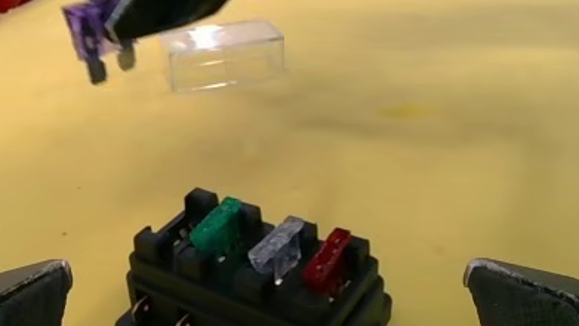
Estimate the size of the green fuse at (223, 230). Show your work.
Physical size ≈ 1.1 cm
Edges: (208, 215), (236, 243)
Size in the image = √((236 − 208)² + (243 − 215)²) = 40 px
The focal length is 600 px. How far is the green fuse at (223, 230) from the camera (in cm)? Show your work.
Distance from the camera = focal length × physical size ÷ size in the image = 600 × 1.1 ÷ 40 = 16.5 cm
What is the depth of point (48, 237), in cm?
21.9
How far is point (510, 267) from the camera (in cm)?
9.6
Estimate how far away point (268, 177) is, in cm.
24.1
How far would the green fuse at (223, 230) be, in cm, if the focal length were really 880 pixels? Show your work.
Distance from the camera = focal length × physical size ÷ size in the image = 880 × 1.1 ÷ 40 = 24.2 cm
